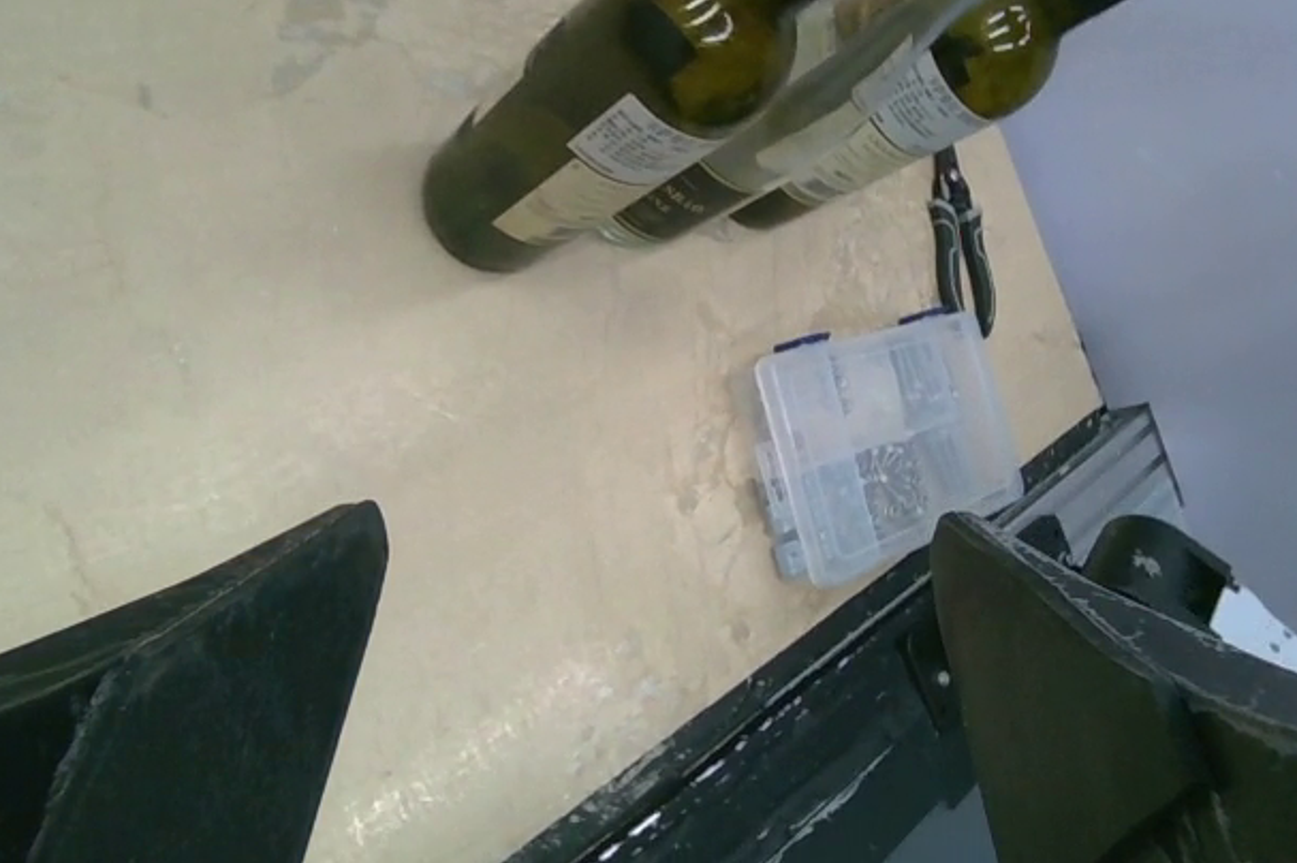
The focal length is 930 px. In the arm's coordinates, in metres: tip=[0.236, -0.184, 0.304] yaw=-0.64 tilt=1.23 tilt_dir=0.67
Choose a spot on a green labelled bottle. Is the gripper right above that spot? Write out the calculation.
Green labelled bottle: pixel (654, 69)
Where the gripper would land: (258, 602)
Error right in the image: about 0.060 m
Error up in the image: about 0.168 m
Image right, in the arm's axes = (cos(yaw), sin(yaw)) = (cos(-0.64), sin(-0.64)) = (0.802, -0.597)
Image up, in the arm's axes = (-sin(yaw), cos(yaw)) = (0.597, 0.802)
Move = error right * image right + error up * image up = 0.060 * (0.802, -0.597) + 0.168 * (0.597, 0.802) = (0.148, 0.099) m
Target = tip + move = (0.236, -0.184) + (0.148, 0.099) = (0.384, -0.085) m
Distance to move = sqrt(0.148^2 + 0.099^2) = 0.178 m
Lined up (within 0.02 m)? 0.178 >= 0.02, so no
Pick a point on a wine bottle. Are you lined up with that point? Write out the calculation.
Wine bottle: pixel (975, 80)
Where the gripper would land: (258, 602)
Error right in the image: about 0.239 m
Error up in the image: about 0.240 m
Image right, in the arm's axes = (cos(yaw), sin(yaw)) = (cos(-0.64), sin(-0.64)) = (0.802, -0.597)
Image up, in the arm's axes = (-sin(yaw), cos(yaw)) = (0.597, 0.802)
Move = error right * image right + error up * image up = 0.239 * (0.802, -0.597) + 0.240 * (0.597, 0.802) = (0.335, 0.050) m
Target = tip + move = (0.236, -0.184) + (0.335, 0.050) = (0.571, -0.134) m
Distance to move = sqrt(0.335^2 + 0.050^2) = 0.339 m
Lined up (within 0.02 m)? 0.339 >= 0.02, so no
